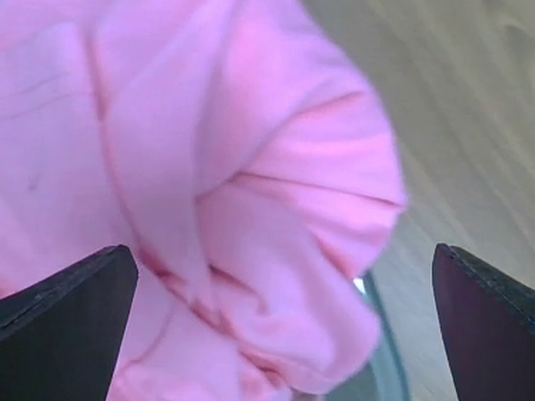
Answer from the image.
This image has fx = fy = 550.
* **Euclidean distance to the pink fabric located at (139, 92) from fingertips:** 6.9 centimeters
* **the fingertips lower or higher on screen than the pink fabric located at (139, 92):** lower
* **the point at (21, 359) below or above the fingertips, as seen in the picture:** below
